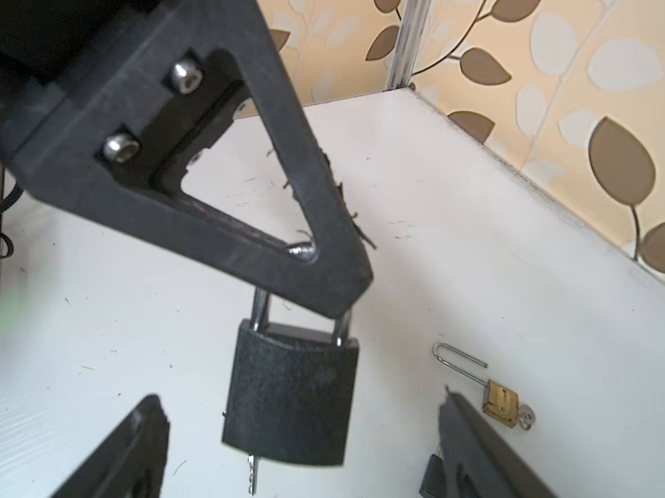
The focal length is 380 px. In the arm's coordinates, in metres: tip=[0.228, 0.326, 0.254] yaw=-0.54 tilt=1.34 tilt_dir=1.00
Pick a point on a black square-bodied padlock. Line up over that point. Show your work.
Black square-bodied padlock: pixel (288, 398)
Spot straight below the gripper: (300, 415)
Error right in the image ≈ -0.003 m
Error up in the image ≈ 0.002 m
Image right, in the arm's axes = (cos(yaw), sin(yaw)) = (cos(-0.54), sin(-0.54)) = (0.858, -0.514)
Image up, in the arm's axes = (-sin(yaw), cos(yaw)) = (0.514, 0.858)
Move = error right × image right + error up × image up = -0.003 × (0.858, -0.514) + 0.002 × (0.514, 0.858) = (-0.002, 0.003) m
Target = tip + move = (0.228, 0.326) + (-0.002, 0.003) = (0.226, 0.329) m
Length of the move = √((-0.002)² + 0.003²) = 0.004 m
Lined up before the move (within 0.02 m)? 0.004 < 0.02, so yes
